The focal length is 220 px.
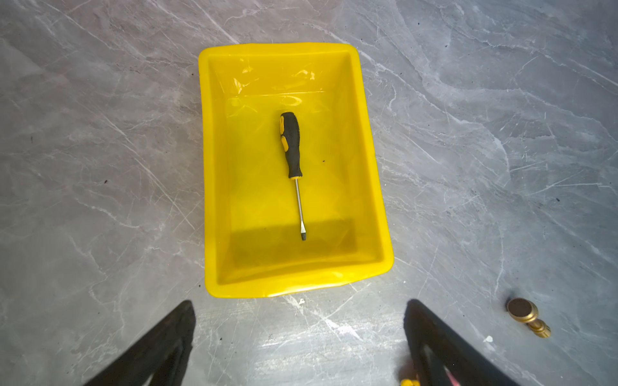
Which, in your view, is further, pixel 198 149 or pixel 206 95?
pixel 198 149

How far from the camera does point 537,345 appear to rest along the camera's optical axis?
28.8 centimetres

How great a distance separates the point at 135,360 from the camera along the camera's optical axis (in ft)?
0.20

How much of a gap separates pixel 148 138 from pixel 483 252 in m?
0.48

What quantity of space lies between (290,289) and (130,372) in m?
0.15

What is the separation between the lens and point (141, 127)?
0.29m

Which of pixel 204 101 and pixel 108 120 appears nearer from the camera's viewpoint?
pixel 204 101

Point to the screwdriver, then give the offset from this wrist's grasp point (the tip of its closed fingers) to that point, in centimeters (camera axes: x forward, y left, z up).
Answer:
(291, 147), offset (18.7, 1.5, 10.2)

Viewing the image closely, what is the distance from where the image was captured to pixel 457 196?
318mm

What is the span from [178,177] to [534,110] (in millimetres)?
567

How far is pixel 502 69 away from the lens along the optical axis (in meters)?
0.37

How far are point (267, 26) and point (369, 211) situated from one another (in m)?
0.31

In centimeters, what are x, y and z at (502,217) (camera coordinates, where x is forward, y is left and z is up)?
(31.9, -29.5, -3.8)

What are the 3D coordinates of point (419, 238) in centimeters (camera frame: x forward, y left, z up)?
(29.9, -16.0, -6.3)

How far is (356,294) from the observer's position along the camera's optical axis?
27.6cm

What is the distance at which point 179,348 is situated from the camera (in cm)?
8.1

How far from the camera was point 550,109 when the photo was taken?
367mm

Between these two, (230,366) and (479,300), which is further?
(479,300)
